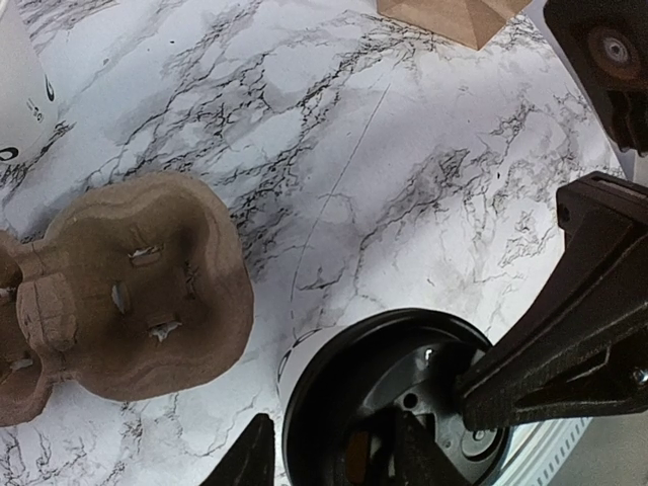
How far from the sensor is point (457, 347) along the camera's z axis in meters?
0.10

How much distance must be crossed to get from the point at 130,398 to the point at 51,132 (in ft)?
0.60

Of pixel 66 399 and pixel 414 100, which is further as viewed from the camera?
pixel 414 100

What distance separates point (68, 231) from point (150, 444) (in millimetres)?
134

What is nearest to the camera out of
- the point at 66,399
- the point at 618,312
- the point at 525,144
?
the point at 618,312

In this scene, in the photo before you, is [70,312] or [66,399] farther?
[66,399]

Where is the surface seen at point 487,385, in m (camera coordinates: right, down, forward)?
(0.044, 0.038, 0.083)

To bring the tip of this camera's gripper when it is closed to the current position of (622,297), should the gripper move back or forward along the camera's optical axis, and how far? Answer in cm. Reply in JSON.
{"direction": "back", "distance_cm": 2.6}

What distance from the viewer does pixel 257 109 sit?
21.8 centimetres

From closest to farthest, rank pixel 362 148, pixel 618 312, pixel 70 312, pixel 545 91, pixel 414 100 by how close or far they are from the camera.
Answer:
pixel 618 312 → pixel 70 312 → pixel 362 148 → pixel 414 100 → pixel 545 91

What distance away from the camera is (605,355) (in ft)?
0.28

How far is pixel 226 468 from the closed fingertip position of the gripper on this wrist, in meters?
0.04

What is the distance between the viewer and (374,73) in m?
0.25

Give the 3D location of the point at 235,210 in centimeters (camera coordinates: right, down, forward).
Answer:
(-5.8, -2.4, 20.4)

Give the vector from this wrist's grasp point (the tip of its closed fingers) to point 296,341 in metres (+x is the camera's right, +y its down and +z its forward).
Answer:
(-0.022, 0.003, 0.111)

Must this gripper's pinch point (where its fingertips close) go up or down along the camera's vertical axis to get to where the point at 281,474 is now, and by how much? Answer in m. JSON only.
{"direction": "down", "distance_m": 0.092}

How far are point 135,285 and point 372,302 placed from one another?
14.9cm

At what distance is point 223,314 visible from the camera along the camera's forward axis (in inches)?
6.26

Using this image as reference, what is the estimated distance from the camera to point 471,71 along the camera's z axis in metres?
0.29

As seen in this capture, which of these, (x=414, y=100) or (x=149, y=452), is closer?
(x=149, y=452)

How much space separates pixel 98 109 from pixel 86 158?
0.120 ft

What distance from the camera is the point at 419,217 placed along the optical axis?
0.794ft

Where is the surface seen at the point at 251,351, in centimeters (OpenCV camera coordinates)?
(-4.7, 6.1, 19.5)

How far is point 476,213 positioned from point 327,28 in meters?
0.20

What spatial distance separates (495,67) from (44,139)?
0.41 m

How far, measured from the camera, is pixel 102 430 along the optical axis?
0.520ft

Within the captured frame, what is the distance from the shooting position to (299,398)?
3.77 inches
